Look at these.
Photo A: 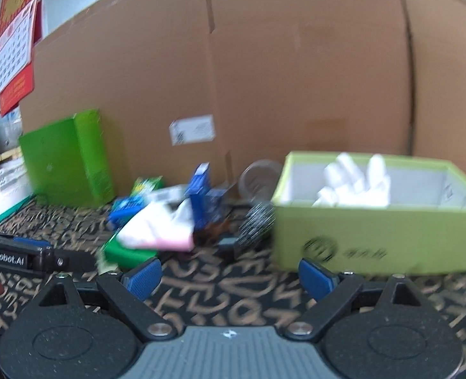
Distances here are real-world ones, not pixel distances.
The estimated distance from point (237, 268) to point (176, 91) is 309 mm.
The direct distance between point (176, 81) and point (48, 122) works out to 414 mm.
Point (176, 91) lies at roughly 388 mm from the camera.
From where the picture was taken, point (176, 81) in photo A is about 381 mm away.
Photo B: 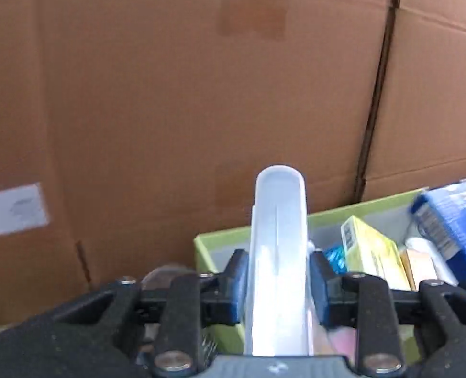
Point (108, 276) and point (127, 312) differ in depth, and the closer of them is point (127, 312).
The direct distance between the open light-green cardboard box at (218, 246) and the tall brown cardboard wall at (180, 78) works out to 154 mm.
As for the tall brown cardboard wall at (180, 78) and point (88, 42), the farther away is the tall brown cardboard wall at (180, 78).
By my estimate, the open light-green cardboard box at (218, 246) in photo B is 327 mm from the camera.
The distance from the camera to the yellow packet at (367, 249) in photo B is 308 mm.
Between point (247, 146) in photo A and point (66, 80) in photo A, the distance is 466 mm.
